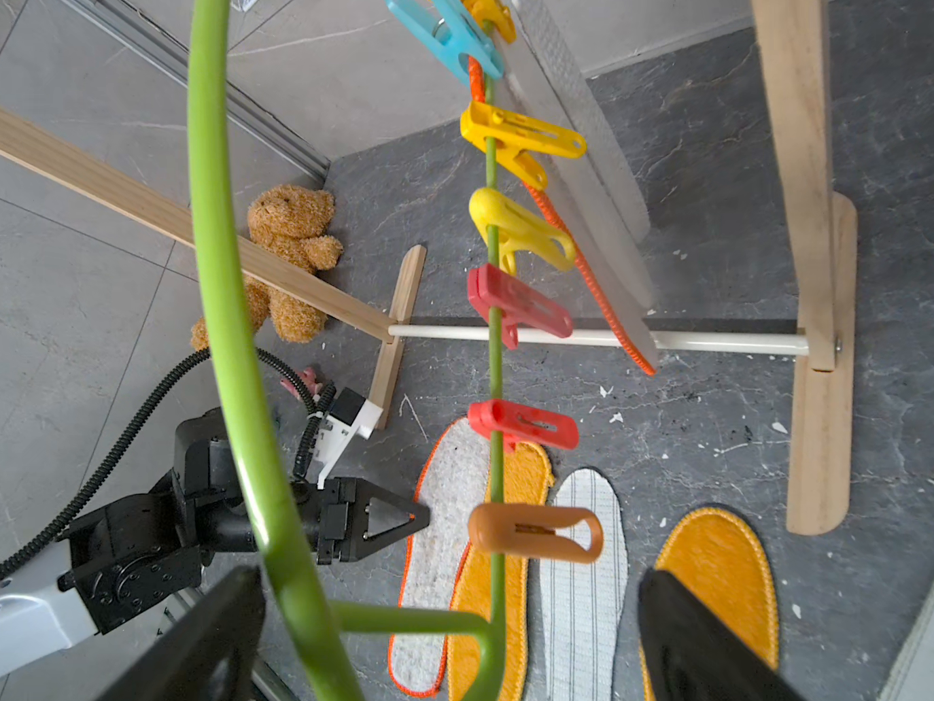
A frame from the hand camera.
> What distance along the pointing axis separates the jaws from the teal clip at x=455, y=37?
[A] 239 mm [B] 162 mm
[B] 162 mm
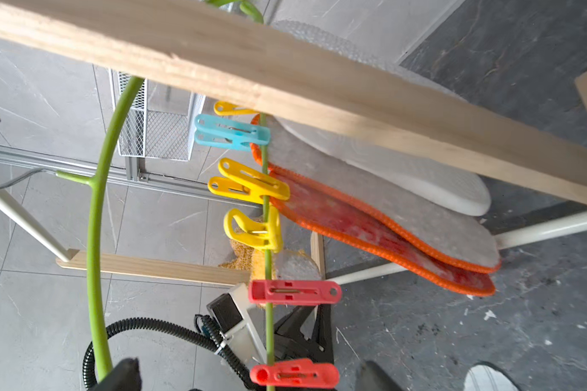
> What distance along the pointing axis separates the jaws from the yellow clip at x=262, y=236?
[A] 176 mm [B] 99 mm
[B] 99 mm
